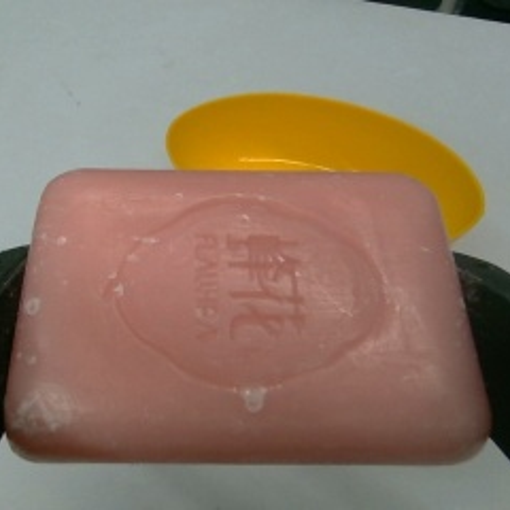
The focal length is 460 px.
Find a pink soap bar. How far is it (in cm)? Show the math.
Pixel: (243, 328)
Edge pixels: (19, 314), (465, 320)
Size in pixels = √((465 − 19)² + (320 − 314)²) = 446 px
Physical size ≈ 7.3 cm
Distance = focal length × physical size ÷ size in pixels = 460 × 7.3 ÷ 446 = 7.5 cm
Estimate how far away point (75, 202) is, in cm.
8.2
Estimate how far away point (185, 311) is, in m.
0.07
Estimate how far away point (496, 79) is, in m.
0.28
